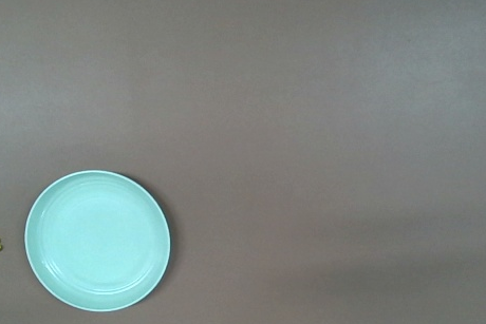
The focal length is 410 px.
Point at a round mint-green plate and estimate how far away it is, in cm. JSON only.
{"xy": [96, 228], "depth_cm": 57.6}
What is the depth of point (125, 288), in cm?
58.6
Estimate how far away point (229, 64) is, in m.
0.54
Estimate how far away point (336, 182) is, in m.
0.57
